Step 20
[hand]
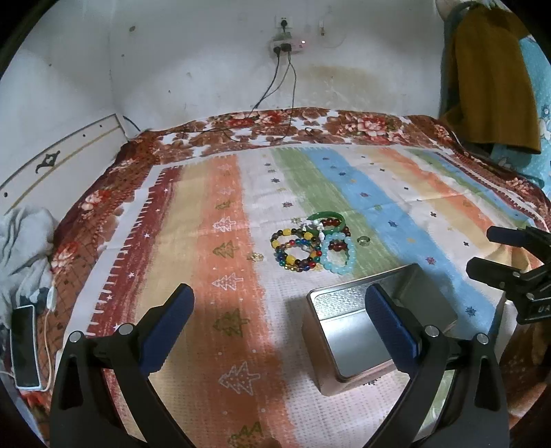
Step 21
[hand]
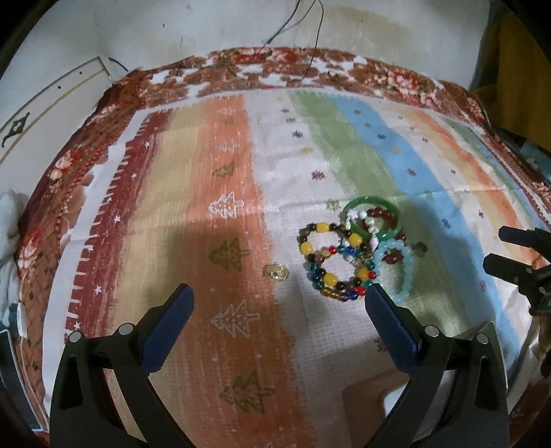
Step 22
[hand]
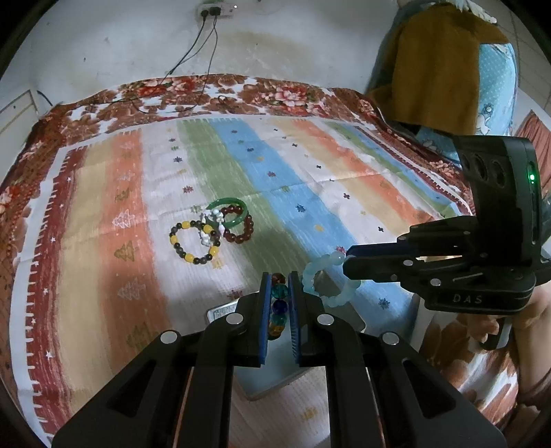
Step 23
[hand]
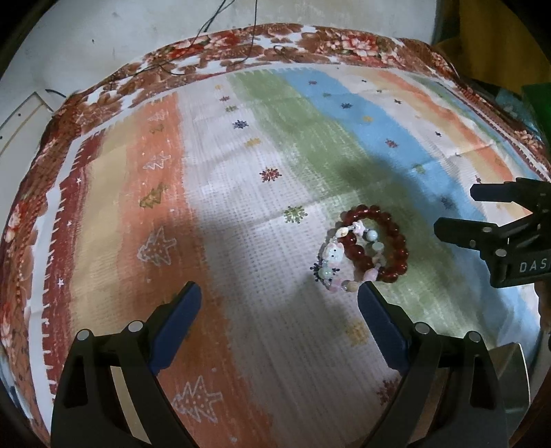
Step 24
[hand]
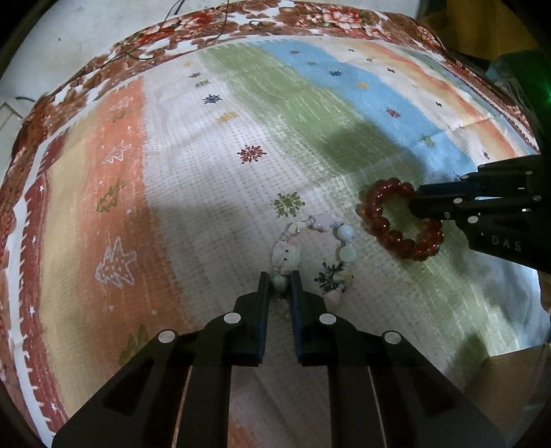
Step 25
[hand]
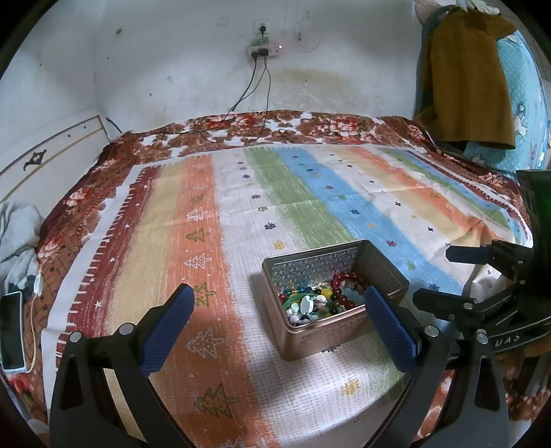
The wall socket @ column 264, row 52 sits 80 centimetres from the camera.
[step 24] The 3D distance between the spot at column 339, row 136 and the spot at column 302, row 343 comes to 18 centimetres.
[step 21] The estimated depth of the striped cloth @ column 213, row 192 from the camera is 27 centimetres.
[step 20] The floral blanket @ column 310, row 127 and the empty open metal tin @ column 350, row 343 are 93 centimetres apart.
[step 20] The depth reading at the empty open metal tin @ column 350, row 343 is 21 centimetres.
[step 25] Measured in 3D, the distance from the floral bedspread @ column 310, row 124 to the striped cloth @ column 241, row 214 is 81 centimetres.
